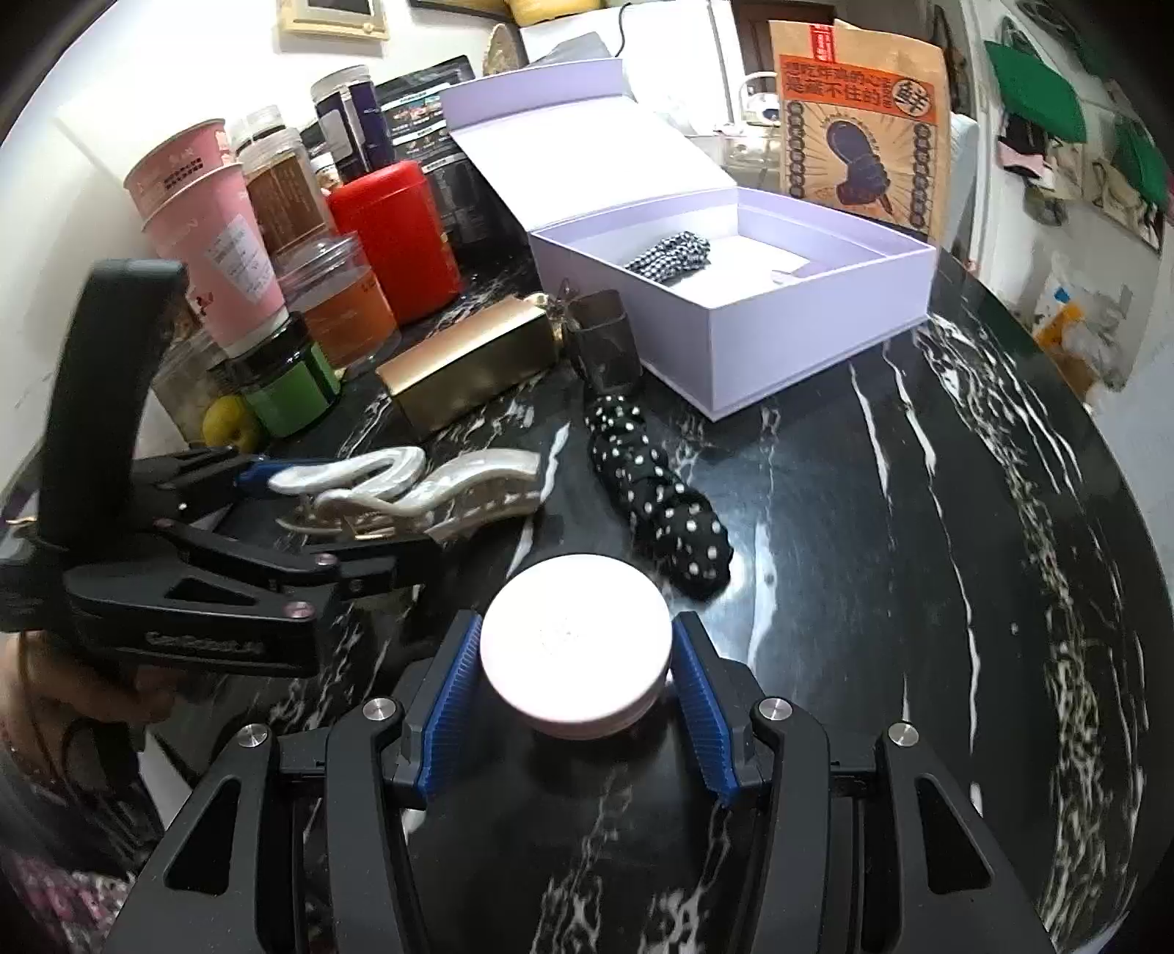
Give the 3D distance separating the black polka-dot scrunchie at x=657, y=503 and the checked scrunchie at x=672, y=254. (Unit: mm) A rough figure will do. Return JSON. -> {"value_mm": 250}
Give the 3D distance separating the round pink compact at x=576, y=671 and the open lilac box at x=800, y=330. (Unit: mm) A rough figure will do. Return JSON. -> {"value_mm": 193}
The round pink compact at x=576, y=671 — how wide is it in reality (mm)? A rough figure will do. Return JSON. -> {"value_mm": 48}
